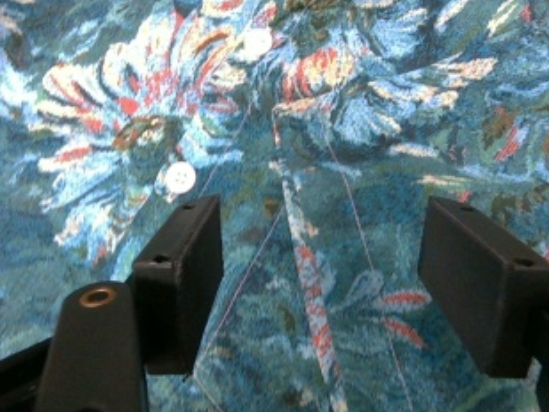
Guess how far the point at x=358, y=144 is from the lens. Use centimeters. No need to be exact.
15

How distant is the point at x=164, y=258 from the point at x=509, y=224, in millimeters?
124

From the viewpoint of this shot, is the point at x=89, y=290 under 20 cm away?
yes

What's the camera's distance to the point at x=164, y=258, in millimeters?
74

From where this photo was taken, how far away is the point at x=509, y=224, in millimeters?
138

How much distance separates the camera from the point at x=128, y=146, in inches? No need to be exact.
7

